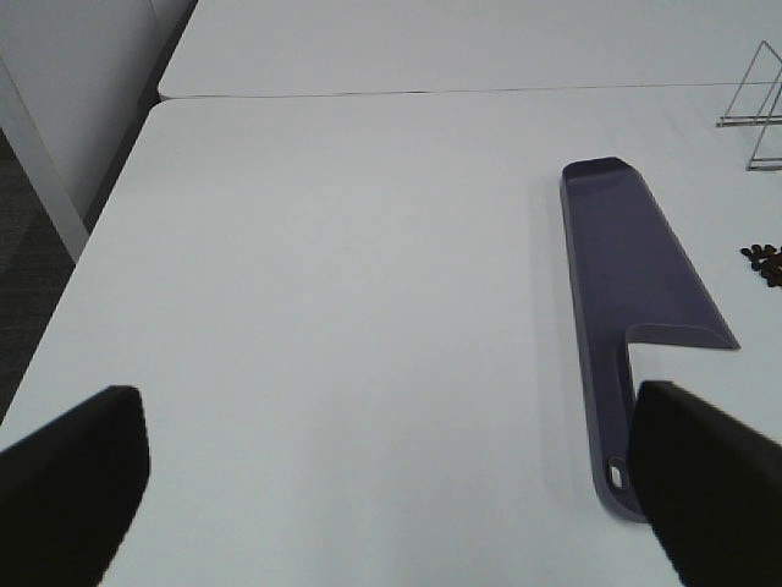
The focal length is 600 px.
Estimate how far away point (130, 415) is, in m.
0.112
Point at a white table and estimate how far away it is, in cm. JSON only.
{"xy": [343, 245], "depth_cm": 51.1}
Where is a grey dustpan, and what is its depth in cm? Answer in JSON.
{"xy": [635, 257], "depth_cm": 49.3}
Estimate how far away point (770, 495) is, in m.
0.082
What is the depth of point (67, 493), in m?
0.093
